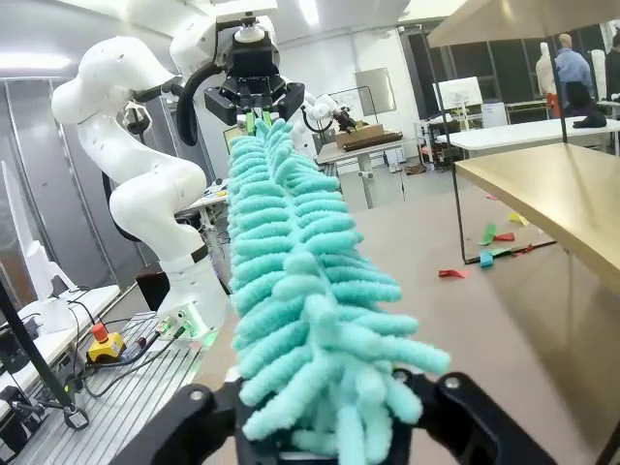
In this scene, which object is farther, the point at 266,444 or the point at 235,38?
the point at 235,38

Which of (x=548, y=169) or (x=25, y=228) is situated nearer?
(x=548, y=169)

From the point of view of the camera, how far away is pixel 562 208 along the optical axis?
225 mm

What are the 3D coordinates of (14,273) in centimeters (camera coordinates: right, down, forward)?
(-269.5, 28.9, 234.6)

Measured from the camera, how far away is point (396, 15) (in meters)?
4.898

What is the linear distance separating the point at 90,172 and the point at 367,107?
14.789 ft

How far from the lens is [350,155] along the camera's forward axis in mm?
2078

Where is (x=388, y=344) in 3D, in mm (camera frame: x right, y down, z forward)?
(22, 28, 92)

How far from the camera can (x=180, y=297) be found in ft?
2.478

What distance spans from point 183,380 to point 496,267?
61.2 cm

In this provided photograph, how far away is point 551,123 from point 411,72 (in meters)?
4.732

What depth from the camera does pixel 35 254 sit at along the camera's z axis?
2.307 ft

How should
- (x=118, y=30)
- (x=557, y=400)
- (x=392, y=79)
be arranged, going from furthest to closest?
(x=392, y=79) > (x=118, y=30) > (x=557, y=400)

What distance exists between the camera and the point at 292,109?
417mm

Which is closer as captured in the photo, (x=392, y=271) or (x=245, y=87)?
(x=245, y=87)

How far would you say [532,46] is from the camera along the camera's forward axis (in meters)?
5.066

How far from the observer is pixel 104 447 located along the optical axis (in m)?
0.478

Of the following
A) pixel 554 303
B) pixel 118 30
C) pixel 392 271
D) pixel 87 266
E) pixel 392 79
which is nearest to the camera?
pixel 554 303

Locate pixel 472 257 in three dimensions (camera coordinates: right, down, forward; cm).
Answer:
(26.3, 2.5, 52.5)

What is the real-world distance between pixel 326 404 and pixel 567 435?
0.260m

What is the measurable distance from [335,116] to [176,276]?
181.2cm

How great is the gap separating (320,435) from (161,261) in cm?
72.9

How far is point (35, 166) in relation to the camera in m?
2.745
